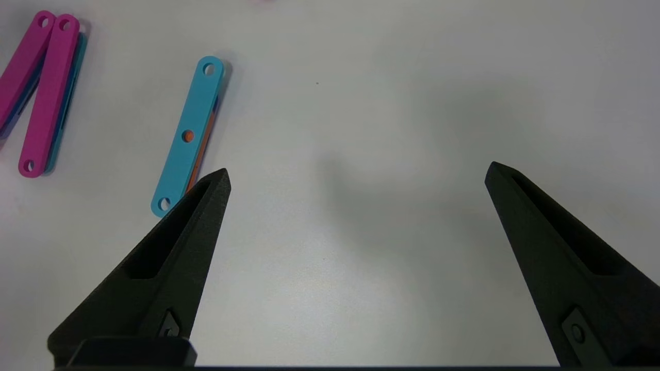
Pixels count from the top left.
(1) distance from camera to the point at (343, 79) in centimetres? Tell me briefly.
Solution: Estimated at 23.5 cm.
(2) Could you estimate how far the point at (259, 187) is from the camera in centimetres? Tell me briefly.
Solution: Maybe 23.5 cm.
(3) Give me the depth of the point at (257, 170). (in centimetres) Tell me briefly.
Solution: I'd estimate 23.6 cm.
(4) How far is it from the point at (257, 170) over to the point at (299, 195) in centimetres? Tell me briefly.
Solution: About 3.5 cm.
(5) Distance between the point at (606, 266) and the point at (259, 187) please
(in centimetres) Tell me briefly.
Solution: 19.6 cm
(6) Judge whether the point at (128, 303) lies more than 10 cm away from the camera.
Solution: No.
